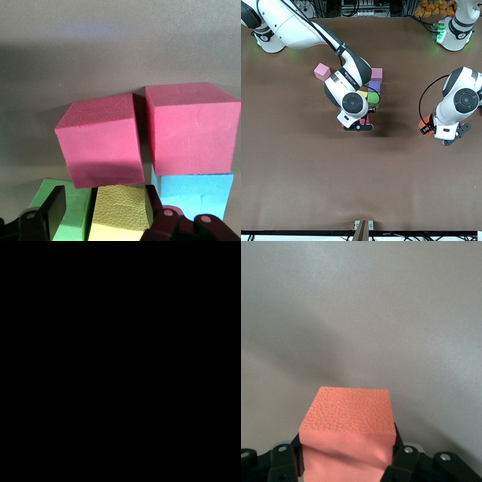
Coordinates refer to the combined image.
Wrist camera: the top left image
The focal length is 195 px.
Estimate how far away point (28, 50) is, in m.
0.179
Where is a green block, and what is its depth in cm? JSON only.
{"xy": [75, 207], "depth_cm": 20.8}
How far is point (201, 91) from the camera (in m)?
0.160
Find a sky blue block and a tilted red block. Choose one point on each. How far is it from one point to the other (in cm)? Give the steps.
Sky blue block: pixel (192, 192), depth ≈ 16.4 cm
Tilted red block: pixel (99, 145), depth ≈ 14.2 cm
Offset across the image ≈ 8.8 cm
Depth offset = 16.4 - 14.2 = 2.2 cm
Distance = sqrt(offset across the image^2 + depth offset^2) = sqrt(8.8^2 + 2.2^2) = 9.1 cm
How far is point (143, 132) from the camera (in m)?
0.208
